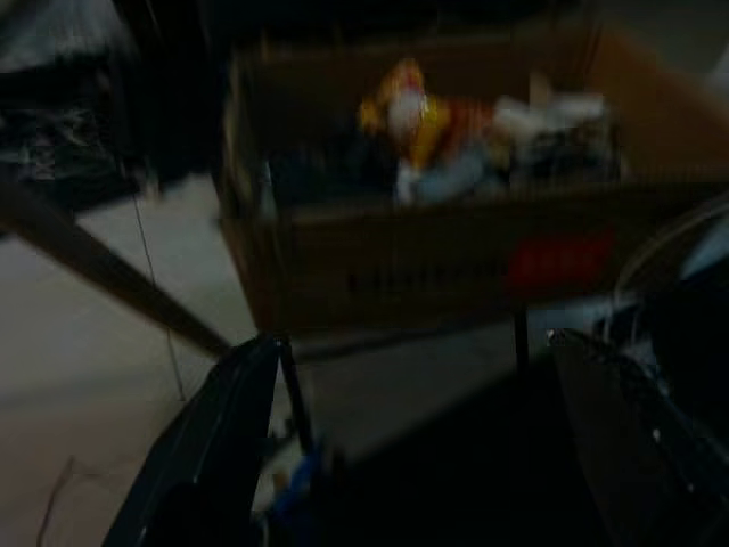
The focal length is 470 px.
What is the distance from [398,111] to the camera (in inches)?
21.83

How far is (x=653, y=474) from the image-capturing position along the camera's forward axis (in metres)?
0.073

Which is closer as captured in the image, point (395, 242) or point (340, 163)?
point (395, 242)

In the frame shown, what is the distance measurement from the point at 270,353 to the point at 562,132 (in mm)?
517

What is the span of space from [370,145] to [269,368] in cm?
49.2

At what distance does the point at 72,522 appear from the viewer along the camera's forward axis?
80.4 centimetres

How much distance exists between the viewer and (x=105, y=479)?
84.0 centimetres

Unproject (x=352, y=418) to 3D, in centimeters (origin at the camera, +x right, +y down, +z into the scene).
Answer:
(-3.1, 27.3, 89.7)

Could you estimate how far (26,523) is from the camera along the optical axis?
80.7 centimetres

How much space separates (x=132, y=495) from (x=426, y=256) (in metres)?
0.393

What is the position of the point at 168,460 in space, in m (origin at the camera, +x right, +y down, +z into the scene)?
(-0.030, 0.027, 0.069)

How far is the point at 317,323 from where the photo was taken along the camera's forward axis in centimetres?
51.3

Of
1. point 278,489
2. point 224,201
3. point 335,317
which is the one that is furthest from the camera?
point 278,489

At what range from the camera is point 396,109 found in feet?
1.822

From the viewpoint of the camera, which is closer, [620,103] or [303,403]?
[620,103]

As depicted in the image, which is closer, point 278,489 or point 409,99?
point 409,99

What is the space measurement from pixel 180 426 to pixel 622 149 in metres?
0.655

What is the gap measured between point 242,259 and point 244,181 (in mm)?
69

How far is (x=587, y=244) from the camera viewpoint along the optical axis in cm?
46.0

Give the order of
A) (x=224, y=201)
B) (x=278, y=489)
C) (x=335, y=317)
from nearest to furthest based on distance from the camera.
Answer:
(x=224, y=201)
(x=335, y=317)
(x=278, y=489)

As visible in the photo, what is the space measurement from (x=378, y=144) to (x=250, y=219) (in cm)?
24.5

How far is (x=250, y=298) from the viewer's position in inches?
18.34

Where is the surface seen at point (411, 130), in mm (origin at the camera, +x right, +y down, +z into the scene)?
(50, -170, 552)
